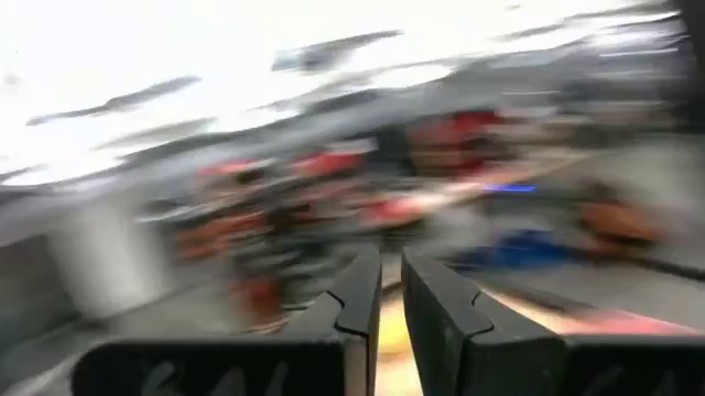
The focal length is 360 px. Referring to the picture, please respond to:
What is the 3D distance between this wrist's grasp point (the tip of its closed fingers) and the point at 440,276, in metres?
0.028

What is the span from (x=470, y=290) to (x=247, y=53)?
308.7cm

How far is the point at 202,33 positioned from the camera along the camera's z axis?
2725mm

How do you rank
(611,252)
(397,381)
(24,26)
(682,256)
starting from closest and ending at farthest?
(397,381) < (682,256) < (611,252) < (24,26)

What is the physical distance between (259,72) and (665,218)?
2.822 meters

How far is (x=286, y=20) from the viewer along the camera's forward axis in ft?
9.284

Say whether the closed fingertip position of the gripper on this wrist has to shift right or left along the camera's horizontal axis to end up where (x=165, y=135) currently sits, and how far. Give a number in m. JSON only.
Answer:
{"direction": "left", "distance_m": 1.446}

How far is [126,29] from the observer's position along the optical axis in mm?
2615

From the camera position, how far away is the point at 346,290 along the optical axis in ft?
0.245

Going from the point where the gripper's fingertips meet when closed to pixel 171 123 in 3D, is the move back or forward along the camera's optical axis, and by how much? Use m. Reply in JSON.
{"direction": "forward", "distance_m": 2.601}

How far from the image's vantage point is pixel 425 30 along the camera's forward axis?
9.790 feet

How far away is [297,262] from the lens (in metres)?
2.399

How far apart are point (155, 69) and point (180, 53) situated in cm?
22.0

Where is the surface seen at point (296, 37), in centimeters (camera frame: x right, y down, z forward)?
(-46.1, -130.1, 284.9)

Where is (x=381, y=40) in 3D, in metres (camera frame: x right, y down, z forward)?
(0.227, -1.323, 2.938)

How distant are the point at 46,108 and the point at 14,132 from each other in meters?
0.272

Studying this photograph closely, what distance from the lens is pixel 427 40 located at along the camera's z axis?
9.779 ft

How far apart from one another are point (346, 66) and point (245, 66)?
31.70 inches

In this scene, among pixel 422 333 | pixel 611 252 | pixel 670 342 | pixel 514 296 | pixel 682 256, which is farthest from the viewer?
pixel 611 252

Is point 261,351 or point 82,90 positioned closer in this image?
point 261,351

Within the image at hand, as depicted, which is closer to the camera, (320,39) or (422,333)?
(422,333)

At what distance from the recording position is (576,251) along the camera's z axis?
2122 millimetres

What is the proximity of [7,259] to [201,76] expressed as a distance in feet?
6.155

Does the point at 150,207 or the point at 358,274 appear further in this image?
the point at 150,207

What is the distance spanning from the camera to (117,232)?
260.8 centimetres

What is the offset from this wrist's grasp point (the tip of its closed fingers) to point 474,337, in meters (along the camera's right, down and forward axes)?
(0.009, 0.004, -0.052)

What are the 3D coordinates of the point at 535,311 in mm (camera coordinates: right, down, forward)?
(240, 148, 467)
